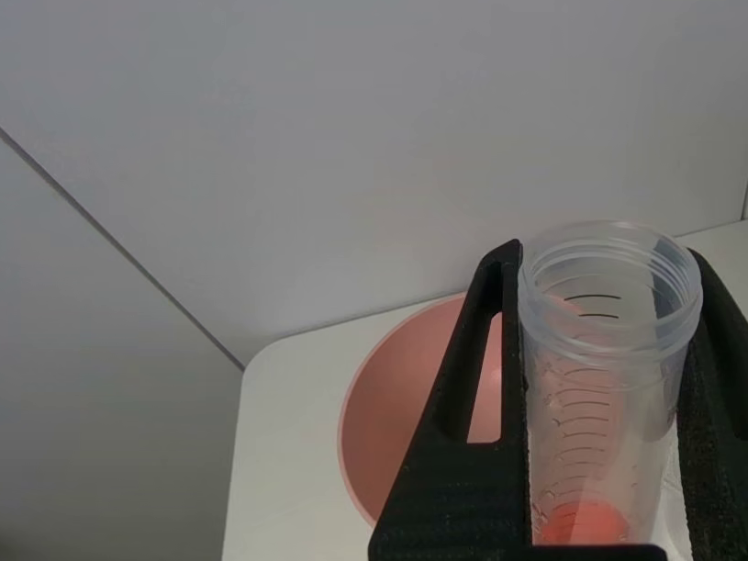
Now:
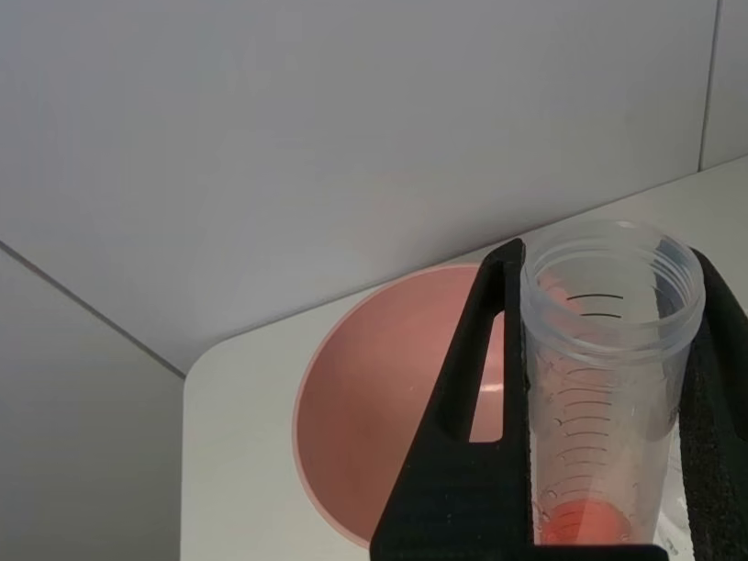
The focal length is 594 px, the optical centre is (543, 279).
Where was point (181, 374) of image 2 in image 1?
[241, 366]
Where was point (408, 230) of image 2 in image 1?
[461, 253]
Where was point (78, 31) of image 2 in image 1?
[201, 61]
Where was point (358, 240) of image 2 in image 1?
[414, 257]
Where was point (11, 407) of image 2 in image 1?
[93, 379]
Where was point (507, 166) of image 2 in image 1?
[559, 202]
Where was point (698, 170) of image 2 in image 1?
[742, 218]
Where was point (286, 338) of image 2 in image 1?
[339, 342]
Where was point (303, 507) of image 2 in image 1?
[340, 501]
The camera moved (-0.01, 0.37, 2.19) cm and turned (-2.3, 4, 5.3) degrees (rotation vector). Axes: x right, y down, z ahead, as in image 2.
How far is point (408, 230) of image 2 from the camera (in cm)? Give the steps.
Same point in image 1: (461, 253)
Lens distortion: small
With the camera's turn undone = (461, 253) rotated by (2.3, -4, -5.3) degrees = (415, 238)
Parallax in y = 238 - 230 = 8 px, too small to triangulate
Depth ≈ 38.8 cm
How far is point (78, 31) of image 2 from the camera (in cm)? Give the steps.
Same point in image 1: (201, 61)
Lens distortion: small
With the camera's turn undone = (201, 61) rotated by (2.3, -4, -5.3) degrees = (116, 60)
Parallax in x = 116 - 78 = 38 px
Pixels from centre = 116 - 543 = -427 px
Depth = (focal length × move right - pixels from centre × move ahead) / parallax = (594 × (-0.01) - (-427) × 2.19) / 38 = (-5.94 - (-935.13)) / 38 = 929.19 / 38 = 24.5 cm
